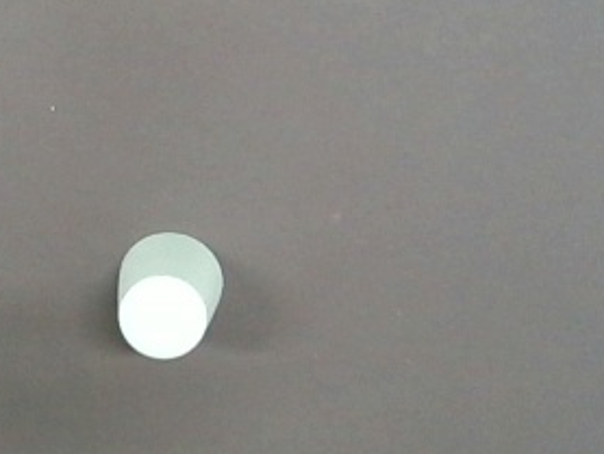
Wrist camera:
Taking depth into account, point (101, 313) and point (90, 379) are 5.3 centimeters apart.
The z-distance from the camera to point (368, 348) is 63.8 centimeters.
From point (196, 177) to point (368, 348) it is 18.0 centimeters.
The z-distance from the camera to point (90, 379) is 62.4 centimeters.
Point (346, 111) has a depth from the camera of 59.7 centimeters.
